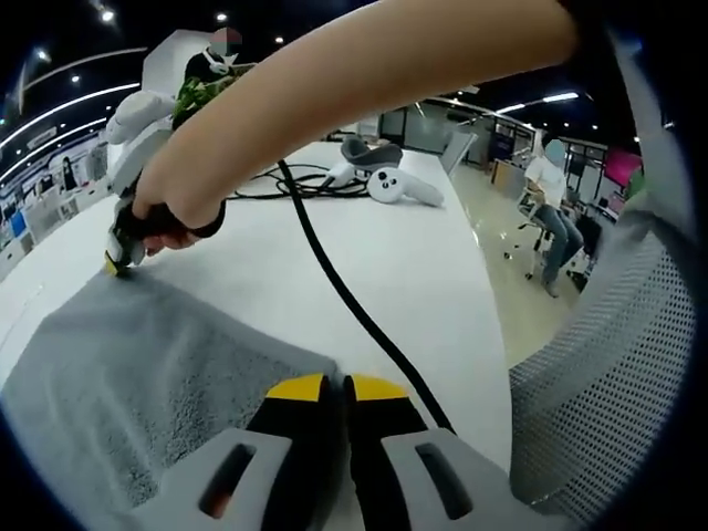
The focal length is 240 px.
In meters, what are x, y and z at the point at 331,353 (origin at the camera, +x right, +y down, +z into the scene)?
(-0.010, 0.054, 0.143)

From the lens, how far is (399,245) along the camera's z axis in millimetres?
268

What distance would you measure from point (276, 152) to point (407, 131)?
638.8 centimetres

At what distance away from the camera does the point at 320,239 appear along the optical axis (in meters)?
0.266

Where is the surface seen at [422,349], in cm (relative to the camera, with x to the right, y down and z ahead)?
(5.2, 5.5, 14.9)

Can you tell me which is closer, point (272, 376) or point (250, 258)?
point (272, 376)

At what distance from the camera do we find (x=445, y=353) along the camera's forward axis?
14.6cm

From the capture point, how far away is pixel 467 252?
26.8 cm

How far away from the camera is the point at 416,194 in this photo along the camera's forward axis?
0.383 metres

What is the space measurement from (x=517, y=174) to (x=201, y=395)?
5960 mm

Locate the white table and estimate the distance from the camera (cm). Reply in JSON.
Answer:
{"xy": [398, 266], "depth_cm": 23.2}

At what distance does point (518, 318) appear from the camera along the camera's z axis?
1.476 meters

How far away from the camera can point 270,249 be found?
0.796 feet

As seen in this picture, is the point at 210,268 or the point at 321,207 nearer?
the point at 210,268

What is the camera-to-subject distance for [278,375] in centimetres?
12.6

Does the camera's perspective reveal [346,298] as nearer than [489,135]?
Yes

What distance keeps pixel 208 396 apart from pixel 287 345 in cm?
6.3

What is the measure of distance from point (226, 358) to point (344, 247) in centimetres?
16.7
